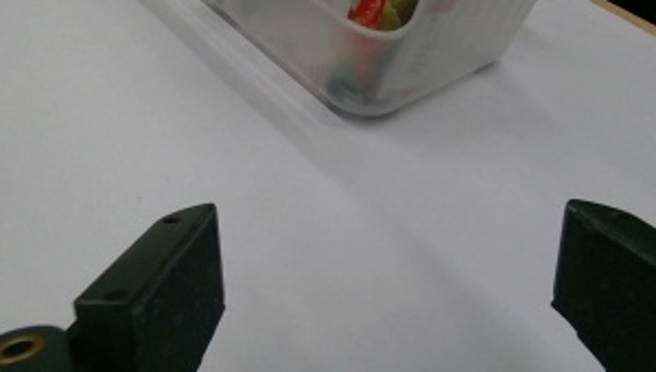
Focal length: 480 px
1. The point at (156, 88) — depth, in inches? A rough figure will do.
It's roughly 9 inches from the lens.
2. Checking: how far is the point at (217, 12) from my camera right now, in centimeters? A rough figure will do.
Close to 28 centimeters.
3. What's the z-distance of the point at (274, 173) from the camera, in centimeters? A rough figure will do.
Approximately 20 centimeters.
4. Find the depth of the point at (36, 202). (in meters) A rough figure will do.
Around 0.17 meters.
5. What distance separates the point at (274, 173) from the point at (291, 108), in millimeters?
Estimated: 44 millimeters.
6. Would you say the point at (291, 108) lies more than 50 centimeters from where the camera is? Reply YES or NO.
NO
